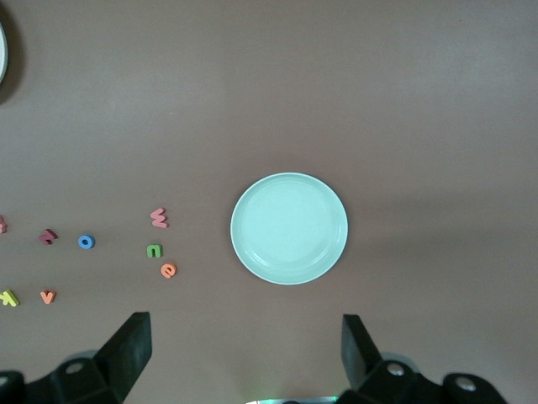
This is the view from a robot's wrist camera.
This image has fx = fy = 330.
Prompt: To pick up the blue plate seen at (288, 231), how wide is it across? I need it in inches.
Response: 7.8

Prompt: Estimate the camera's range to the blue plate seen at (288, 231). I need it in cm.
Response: 57.2

